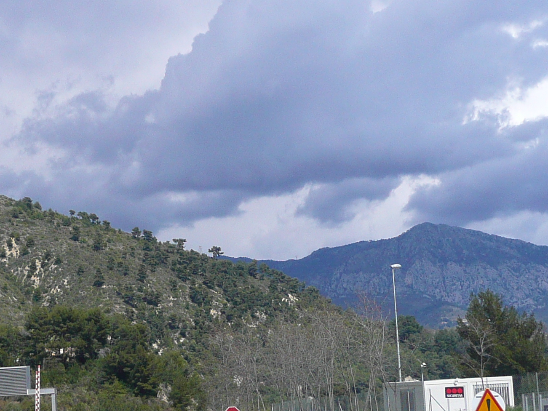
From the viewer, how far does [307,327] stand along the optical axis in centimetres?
7228

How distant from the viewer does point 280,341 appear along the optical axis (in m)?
69.5

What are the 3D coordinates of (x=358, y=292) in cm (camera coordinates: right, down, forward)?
(635, 668, 6994)

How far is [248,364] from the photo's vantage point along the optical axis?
76.3 m

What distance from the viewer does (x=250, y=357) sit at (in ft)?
255

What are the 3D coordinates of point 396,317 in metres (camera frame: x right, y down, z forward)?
(7.77, 7.19, 58.94)

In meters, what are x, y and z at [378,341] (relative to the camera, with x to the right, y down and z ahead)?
(7.09, 9.30, 62.68)

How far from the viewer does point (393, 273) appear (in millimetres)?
60597

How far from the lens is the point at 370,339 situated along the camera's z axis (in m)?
62.5

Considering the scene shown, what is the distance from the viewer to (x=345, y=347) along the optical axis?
66.8 metres

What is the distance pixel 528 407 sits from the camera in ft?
101

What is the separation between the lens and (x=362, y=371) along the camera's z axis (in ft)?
219
